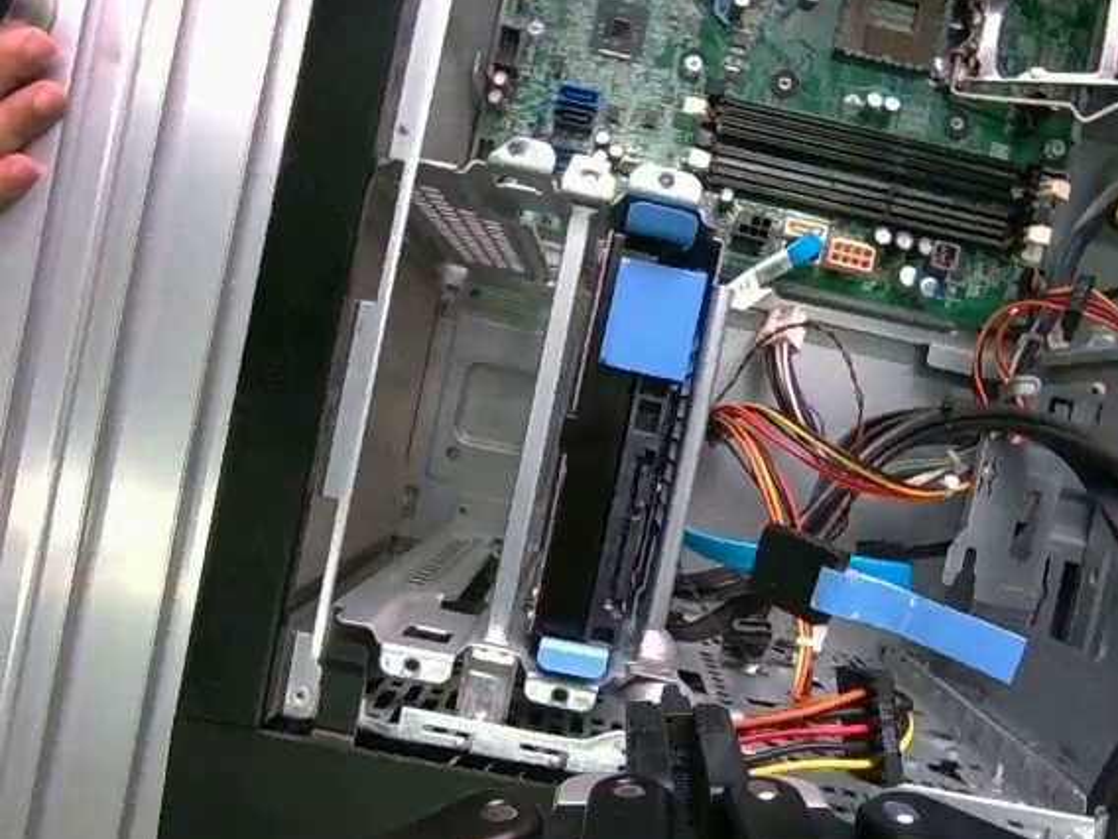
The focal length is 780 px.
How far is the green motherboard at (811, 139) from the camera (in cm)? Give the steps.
True span ≈ 24.7 cm
Opposite edges: (479, 139), (1069, 139)
Span in the image = 1069 − 479 = 590 px
Depth = focal length × true span ÷ span in the image = 780 × 24.7 ÷ 590 = 32.7 cm
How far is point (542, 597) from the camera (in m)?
0.190
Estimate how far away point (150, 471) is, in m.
0.337
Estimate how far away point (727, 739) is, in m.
0.130
